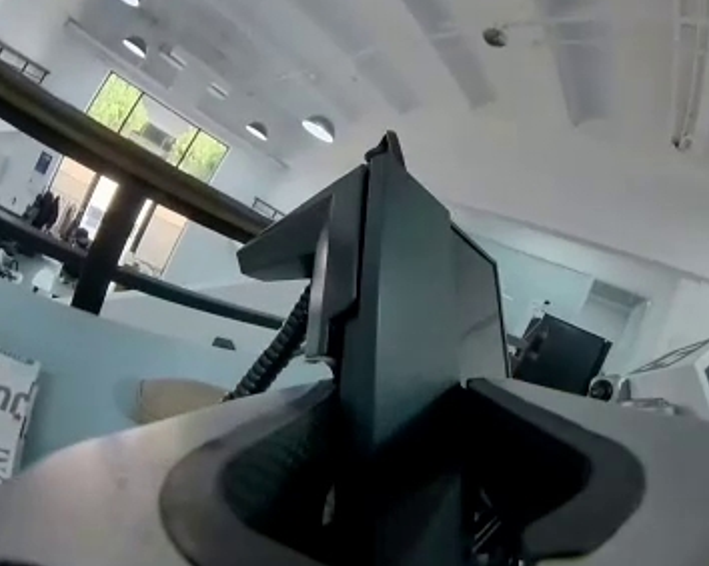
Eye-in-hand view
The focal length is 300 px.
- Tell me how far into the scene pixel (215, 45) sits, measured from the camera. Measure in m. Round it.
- 4.39 m.
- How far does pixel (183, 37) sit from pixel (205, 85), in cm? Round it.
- 104 cm.
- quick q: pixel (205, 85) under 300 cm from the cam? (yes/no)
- No.
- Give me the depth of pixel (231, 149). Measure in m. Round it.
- 6.02 m.
